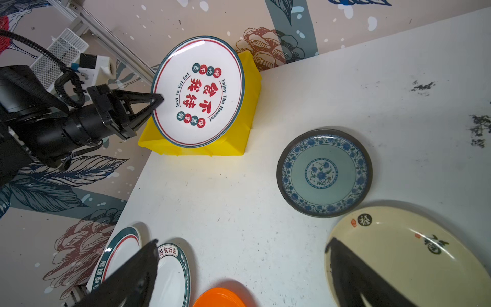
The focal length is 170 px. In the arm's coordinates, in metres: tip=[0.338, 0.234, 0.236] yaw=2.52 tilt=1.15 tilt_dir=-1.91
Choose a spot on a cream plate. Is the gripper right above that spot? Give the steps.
Cream plate: at (398, 254)
Spot straight below the gripper: (323, 265)
Gap right in the image ~ 0.092 m
Gap up in the image ~ 0.009 m
Image right, in the arm's axes = (cos(yaw), sin(yaw)) = (cos(2.52), sin(2.52)) = (-0.813, 0.582)
Image up, in the arm's axes = (-sin(yaw), cos(yaw)) = (-0.582, -0.813)
Move = gap right * image right + gap up * image up = 0.092 * (-0.813, 0.582) + 0.009 * (-0.582, -0.813) = (-0.080, 0.046) m
New position = tip + move = (0.338, 0.234) + (-0.080, 0.046) = (0.258, 0.280) m
Distance to move = sqrt((-0.080)**2 + 0.046**2) = 0.092 m
Lined up (within 0.02 m)? 0.092 >= 0.02, so no
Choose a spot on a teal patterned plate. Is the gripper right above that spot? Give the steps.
Teal patterned plate: at (324, 163)
Spot straight below the gripper: (323, 265)
Gap right in the image ~ 0.040 m
Gap up in the image ~ 0.145 m
Image right, in the arm's axes = (cos(yaw), sin(yaw)) = (cos(2.52), sin(2.52)) = (-0.813, 0.582)
Image up, in the arm's axes = (-sin(yaw), cos(yaw)) = (-0.582, -0.813)
Move = gap right * image right + gap up * image up = 0.040 * (-0.813, 0.582) + 0.145 * (-0.582, -0.813) = (-0.117, -0.095) m
New position = tip + move = (0.338, 0.234) + (-0.117, -0.095) = (0.221, 0.139) m
Distance to move = sqrt((-0.117)**2 + (-0.095)**2) = 0.151 m
Lined up (within 0.02 m)? 0.151 >= 0.02, so no
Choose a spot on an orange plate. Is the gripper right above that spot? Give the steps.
Orange plate: at (219, 296)
Spot straight below the gripper: (323, 265)
Gap right in the image ~ -0.175 m
Gap up in the image ~ -0.038 m
Image right, in the arm's axes = (cos(yaw), sin(yaw)) = (cos(2.52), sin(2.52)) = (-0.813, 0.582)
Image up, in the arm's axes = (-sin(yaw), cos(yaw)) = (-0.582, -0.813)
Move = gap right * image right + gap up * image up = -0.175 * (-0.813, 0.582) + (-0.038) * (-0.582, -0.813) = (0.164, -0.071) m
New position = tip + move = (0.338, 0.234) + (0.164, -0.071) = (0.502, 0.163) m
Distance to move = sqrt(0.164**2 + (-0.071)**2) = 0.179 m
Lined up (within 0.02 m)? 0.179 >= 0.02, so no
